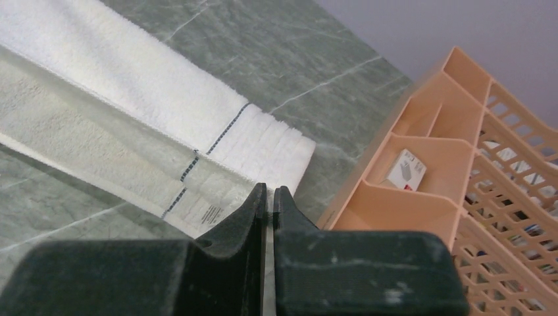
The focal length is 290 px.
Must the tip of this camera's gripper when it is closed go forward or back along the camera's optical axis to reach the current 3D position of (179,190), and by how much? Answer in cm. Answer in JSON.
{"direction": "forward", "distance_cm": 6.9}

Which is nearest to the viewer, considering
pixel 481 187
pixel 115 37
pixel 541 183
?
pixel 115 37

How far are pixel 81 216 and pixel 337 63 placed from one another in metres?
0.336

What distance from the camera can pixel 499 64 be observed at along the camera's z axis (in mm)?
382

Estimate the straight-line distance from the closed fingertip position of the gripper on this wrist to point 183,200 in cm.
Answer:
9.8

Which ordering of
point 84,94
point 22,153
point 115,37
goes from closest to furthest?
1. point 22,153
2. point 84,94
3. point 115,37

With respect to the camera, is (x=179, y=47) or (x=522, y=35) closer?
(x=179, y=47)

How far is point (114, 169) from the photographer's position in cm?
20.8

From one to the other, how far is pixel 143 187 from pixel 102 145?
0.046 meters

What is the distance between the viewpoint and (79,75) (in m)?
0.226

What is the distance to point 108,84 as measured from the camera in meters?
0.231

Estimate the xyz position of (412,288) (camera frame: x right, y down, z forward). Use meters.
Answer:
(0.014, 0.014, 0.030)

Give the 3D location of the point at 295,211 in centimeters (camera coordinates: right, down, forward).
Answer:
(0.4, 2.0, 10.3)

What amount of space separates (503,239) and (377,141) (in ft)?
0.525

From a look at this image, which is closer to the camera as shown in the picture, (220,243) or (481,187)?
(220,243)

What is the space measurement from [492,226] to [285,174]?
0.219 metres

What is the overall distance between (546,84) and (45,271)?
51.2cm

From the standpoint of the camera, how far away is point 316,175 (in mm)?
285

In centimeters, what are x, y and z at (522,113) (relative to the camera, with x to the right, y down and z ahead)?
(30.1, -5.5, 35.7)

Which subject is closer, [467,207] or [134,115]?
[134,115]

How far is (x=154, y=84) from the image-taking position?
0.810 ft

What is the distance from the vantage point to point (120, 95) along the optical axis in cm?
23.0

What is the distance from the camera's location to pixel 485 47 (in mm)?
377

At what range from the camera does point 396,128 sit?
34.1cm

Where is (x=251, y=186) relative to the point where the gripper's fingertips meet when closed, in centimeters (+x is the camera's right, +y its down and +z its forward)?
(-2.1, 0.6, 8.2)

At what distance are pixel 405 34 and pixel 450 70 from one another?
3.47 inches

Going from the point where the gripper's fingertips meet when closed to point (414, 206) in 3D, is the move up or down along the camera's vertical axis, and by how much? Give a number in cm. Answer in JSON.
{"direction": "down", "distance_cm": 2.2}
